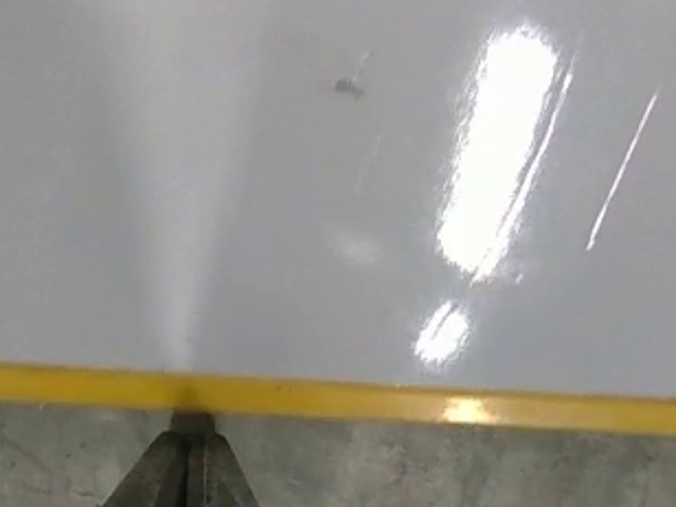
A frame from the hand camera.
(1) Work out whether the point at (104, 44) or the point at (369, 418) is the more distant one.
Solution: The point at (369, 418).
(2) What's the as-the-crow-flies distance from the point at (260, 49) to the point at (104, 44)? A rough figure will do.
Solution: ~2 cm.
(3) How far is the point at (249, 437) to the point at (117, 192)? A rough figure will do.
Solution: ~5 cm.
(4) distance camera the point at (117, 192)
A rough figure will do.
Solution: ~13 cm.
(5) checking depth order, the point at (249, 437) or the point at (36, 5) nearer the camera?
Solution: The point at (36, 5).
(6) Work out how far the point at (260, 49) is from the camera's viewpoint. A rough figure will do.
Solution: ~13 cm.
(7) distance the point at (108, 266) and the point at (36, 5)
A rough figure will do.
Solution: ~4 cm.
(8) Could you estimate how far the point at (108, 266) is from the camera? A rough figure will do.
Solution: ~13 cm.
